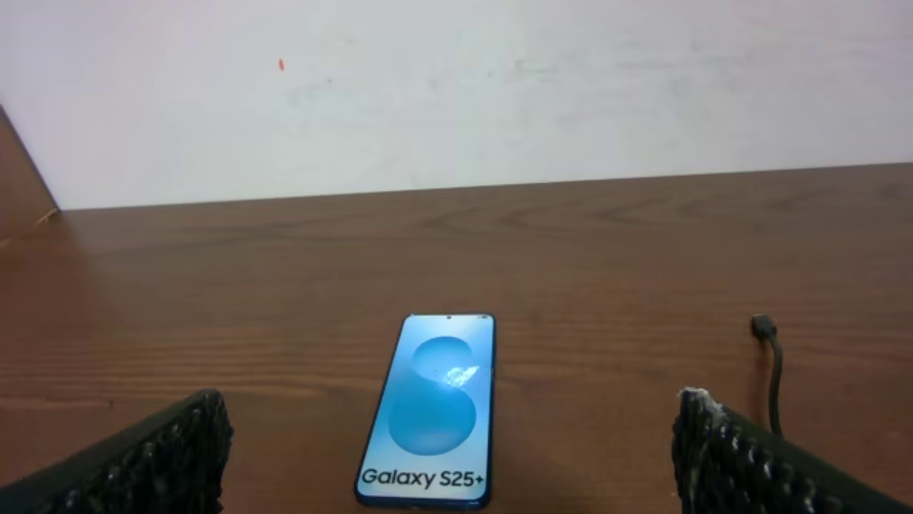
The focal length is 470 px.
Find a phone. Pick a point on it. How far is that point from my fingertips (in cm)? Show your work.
Where the fingertips would meet: pixel (455, 422), depth: about 9.5 cm
Phone: pixel (425, 459), depth: about 26.9 cm
Ahead = object depth - fingertip depth = 26.9 - 9.5 = 17.4 cm
Right of the fingertips: about -1.9 cm
Down from the fingertips: about 8.3 cm
Straight-line distance = sqrt(ahead^2 + right^2 + down^2) = sqrt(17.4^2 + (-1.9)^2 + 8.3^2) = 19.4 cm
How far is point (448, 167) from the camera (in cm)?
60.8
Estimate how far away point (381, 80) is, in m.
0.552
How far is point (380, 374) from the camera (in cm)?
33.9
